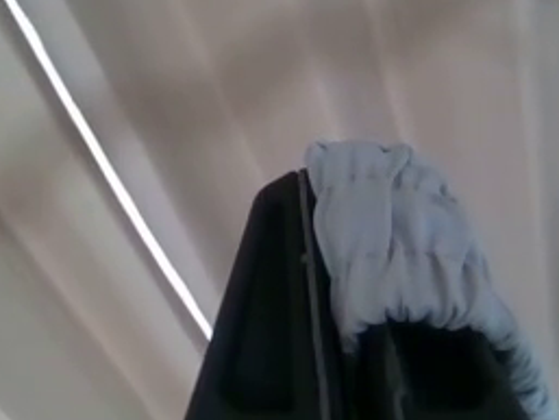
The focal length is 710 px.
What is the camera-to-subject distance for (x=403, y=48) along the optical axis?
1.816 feet

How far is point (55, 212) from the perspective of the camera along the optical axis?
53.9 centimetres

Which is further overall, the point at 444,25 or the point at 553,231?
the point at 553,231

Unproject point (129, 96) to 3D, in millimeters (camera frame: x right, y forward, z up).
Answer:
(-108, 502, 80)

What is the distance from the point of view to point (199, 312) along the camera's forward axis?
64.6 cm

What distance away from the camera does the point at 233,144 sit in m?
0.558

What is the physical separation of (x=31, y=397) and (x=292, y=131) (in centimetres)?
35.6

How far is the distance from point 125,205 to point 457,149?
293 millimetres

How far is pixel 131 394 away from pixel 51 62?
371mm

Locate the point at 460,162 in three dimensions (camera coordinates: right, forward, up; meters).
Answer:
(0.161, 0.640, 0.043)

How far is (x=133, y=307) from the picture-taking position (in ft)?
2.039

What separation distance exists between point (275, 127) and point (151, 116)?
0.099 meters

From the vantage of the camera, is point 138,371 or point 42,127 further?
point 138,371

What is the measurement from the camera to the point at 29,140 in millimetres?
496

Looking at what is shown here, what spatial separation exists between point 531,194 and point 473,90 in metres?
0.149

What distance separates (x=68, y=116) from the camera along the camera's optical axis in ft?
1.618

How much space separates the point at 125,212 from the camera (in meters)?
0.554

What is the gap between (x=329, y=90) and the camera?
549 millimetres

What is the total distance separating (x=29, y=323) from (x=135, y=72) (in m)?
0.258

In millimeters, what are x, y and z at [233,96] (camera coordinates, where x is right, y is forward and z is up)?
(-35, 532, 85)

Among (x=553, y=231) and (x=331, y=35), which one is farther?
(x=553, y=231)
